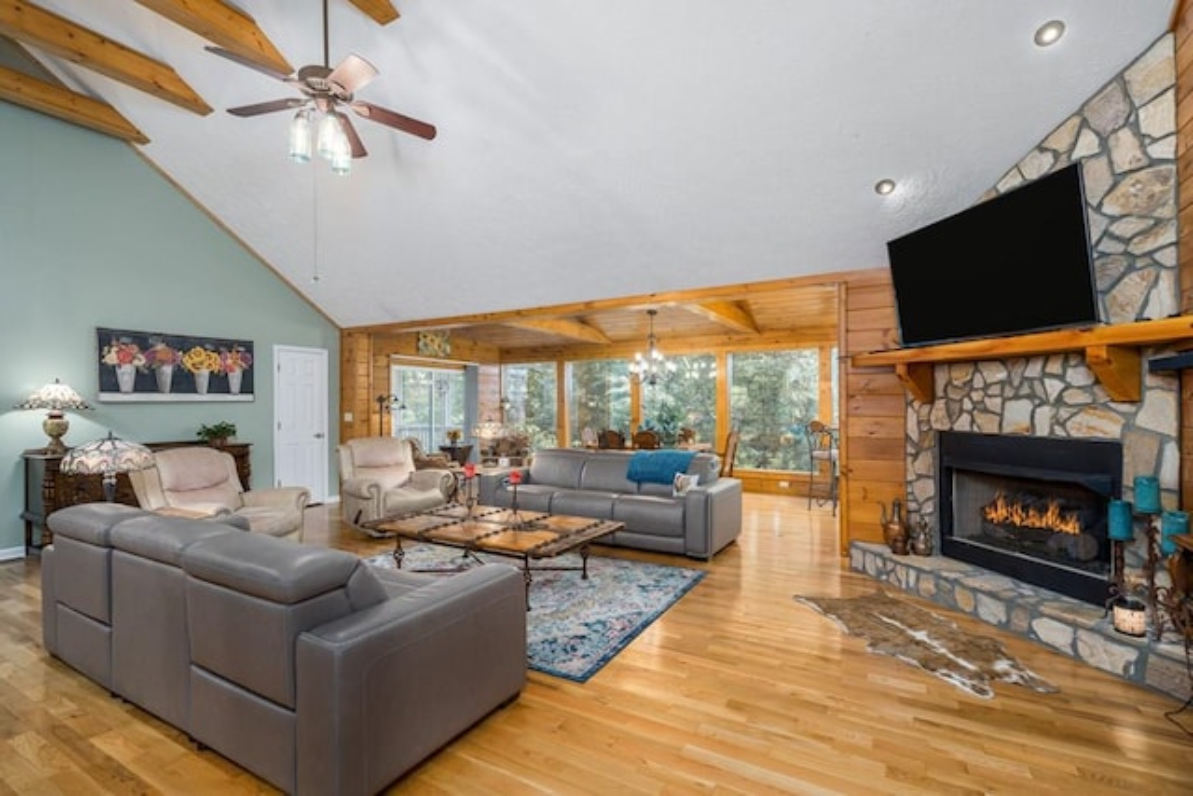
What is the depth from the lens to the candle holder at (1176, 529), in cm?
252.0
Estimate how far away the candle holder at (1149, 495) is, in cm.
262.1
